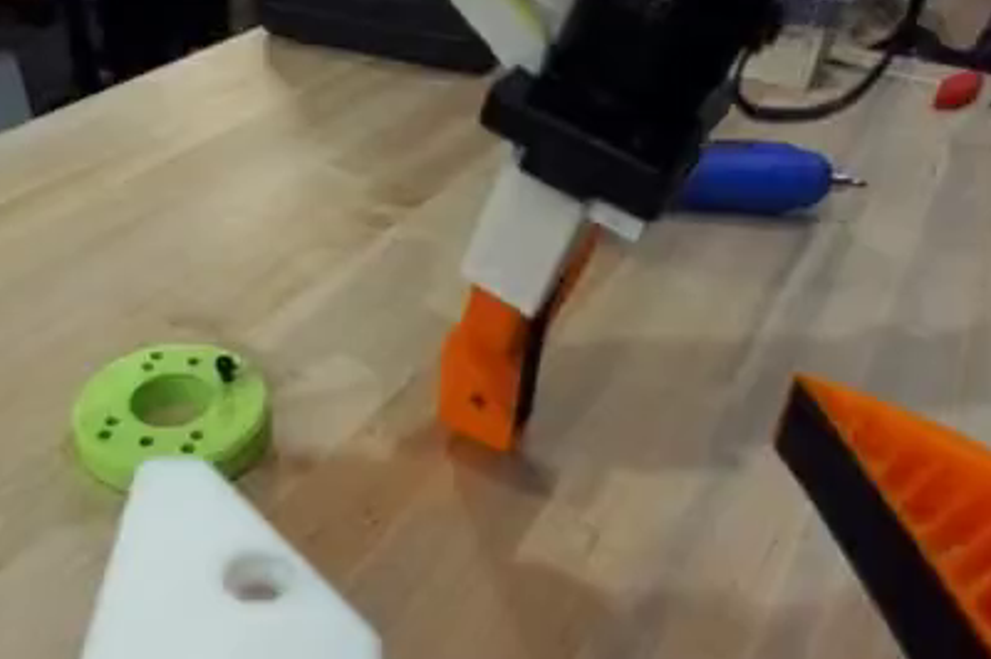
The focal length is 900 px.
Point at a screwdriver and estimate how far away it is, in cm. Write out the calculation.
Location: (754, 177)
Edges: (772, 142), (772, 214)
Size in the image = 214 - 142 = 72 px
True size ~ 4.6 cm
Distance = focal length * true size / size in the image = 900 * 4.6 / 72 = 57.5 cm
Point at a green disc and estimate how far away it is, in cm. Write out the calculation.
Location: (174, 402)
Edges: (71, 422), (269, 404)
Size in the image = sqrt((269 - 71)**2 + (422 - 404)**2) = 199 px
True size ~ 8.8 cm
Distance = focal length * true size / size in the image = 900 * 8.8 / 199 = 39.8 cm
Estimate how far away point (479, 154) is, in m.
0.668
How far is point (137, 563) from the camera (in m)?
0.113
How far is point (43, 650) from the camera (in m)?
0.333
